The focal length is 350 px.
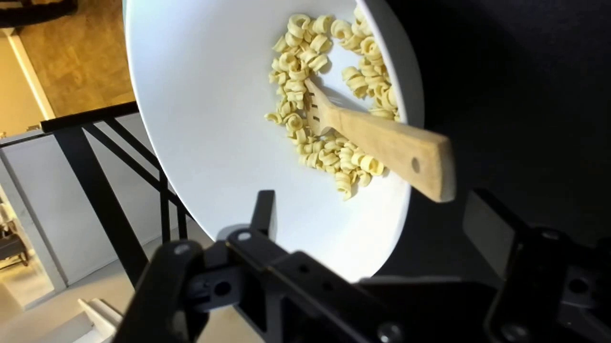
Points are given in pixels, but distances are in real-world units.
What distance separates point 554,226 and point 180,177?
1.178 feet

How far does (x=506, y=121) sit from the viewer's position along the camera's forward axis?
29.7cm

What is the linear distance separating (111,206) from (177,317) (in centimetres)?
82.2

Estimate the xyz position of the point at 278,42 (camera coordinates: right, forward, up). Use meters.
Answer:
(-0.032, 0.382, 0.141)

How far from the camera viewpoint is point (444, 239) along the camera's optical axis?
37.7 centimetres

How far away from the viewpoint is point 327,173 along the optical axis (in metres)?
0.399

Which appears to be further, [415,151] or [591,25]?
[591,25]

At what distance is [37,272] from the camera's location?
1670 millimetres

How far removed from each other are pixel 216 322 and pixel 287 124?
2.584ft

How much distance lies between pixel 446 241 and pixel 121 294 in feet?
4.272

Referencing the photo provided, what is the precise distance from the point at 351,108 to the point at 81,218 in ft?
5.765

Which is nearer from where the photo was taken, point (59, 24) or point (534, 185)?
point (534, 185)

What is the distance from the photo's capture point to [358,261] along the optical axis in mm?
286

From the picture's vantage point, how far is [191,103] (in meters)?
0.375

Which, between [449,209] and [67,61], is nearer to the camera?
[449,209]

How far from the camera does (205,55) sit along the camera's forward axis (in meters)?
0.363

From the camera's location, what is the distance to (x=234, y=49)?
1.231ft

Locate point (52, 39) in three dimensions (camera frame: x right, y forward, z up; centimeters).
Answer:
(-211.5, 290.5, 110.0)

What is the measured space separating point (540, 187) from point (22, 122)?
475.7cm

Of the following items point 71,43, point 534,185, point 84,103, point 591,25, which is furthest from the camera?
point 84,103

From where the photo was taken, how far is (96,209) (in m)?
0.785

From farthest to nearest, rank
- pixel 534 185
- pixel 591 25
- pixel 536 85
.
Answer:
pixel 534 185 > pixel 536 85 > pixel 591 25

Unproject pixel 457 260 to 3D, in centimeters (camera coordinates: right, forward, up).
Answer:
(16.0, 37.6, -9.5)
